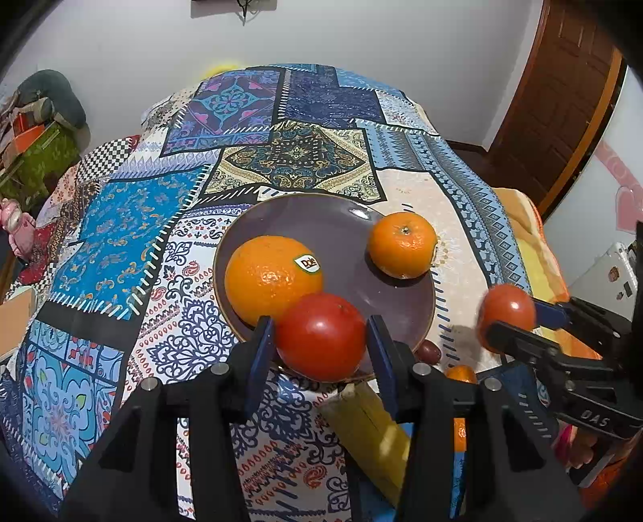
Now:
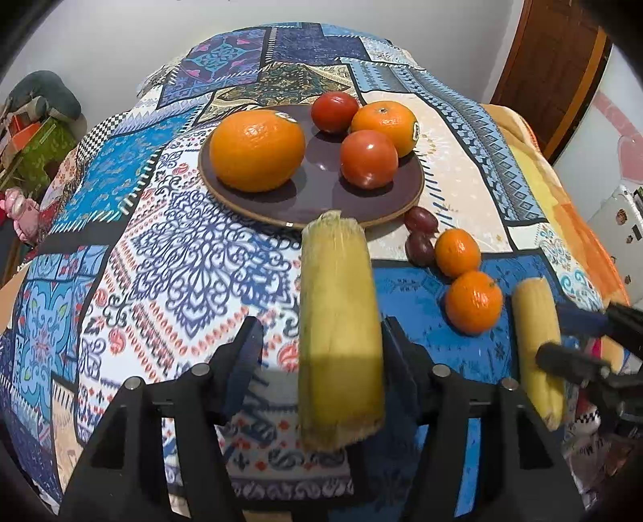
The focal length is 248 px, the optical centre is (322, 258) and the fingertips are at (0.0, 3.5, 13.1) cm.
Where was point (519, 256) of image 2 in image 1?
[507, 368]
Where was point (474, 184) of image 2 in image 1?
[479, 299]
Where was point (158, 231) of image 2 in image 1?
[175, 346]
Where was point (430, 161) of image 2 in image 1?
[441, 274]
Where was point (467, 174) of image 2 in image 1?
[474, 288]
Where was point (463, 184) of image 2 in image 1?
[469, 300]
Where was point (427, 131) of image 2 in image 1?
[441, 232]
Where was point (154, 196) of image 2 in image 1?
[166, 299]
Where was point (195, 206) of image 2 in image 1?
[212, 324]
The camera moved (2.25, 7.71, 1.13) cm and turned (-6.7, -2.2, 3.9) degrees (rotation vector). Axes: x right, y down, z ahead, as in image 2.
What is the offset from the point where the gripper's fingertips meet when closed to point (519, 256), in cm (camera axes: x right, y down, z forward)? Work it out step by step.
Match in image 1: (507, 368)
Lens distortion: too large to triangulate
Estimated depth ≈ 16.7 cm
Right of the camera ≈ 17.3 cm
Down from the camera ≈ -0.2 cm
From the fingertips = (right, down, depth) - fingertips = (17.3, -0.2, 16.7) - (0.0, 3.5, 13.1) = (17.3, -3.7, 3.6) cm
Between the fingers? no
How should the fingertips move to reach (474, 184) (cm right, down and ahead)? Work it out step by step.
Match in image 1: (479, 299)
Lens distortion: too large to triangulate
Estimated depth ≈ 20.1 cm
Right of the camera ≈ 14.7 cm
Down from the camera ≈ -7.3 cm
From the fingertips = (right, down, depth) - fingertips = (14.7, -7.3, 20.1) - (0.0, 3.5, 13.1) = (14.7, -10.8, 7.0) cm
Between the fingers? no
